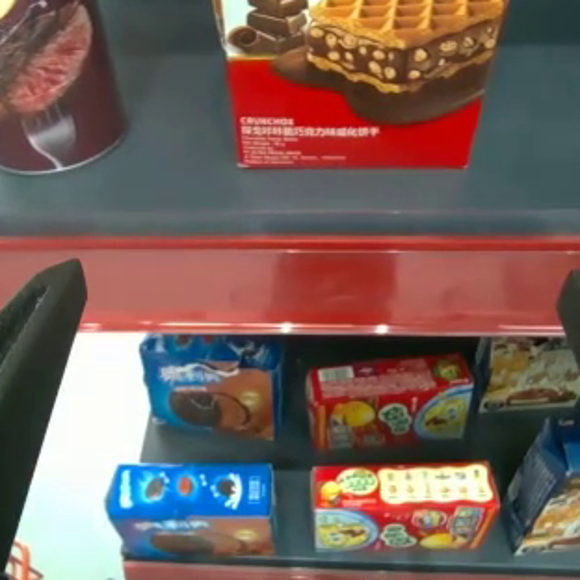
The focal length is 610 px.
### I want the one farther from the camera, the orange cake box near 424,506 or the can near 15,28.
orange cake box

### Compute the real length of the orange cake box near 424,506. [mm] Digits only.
149

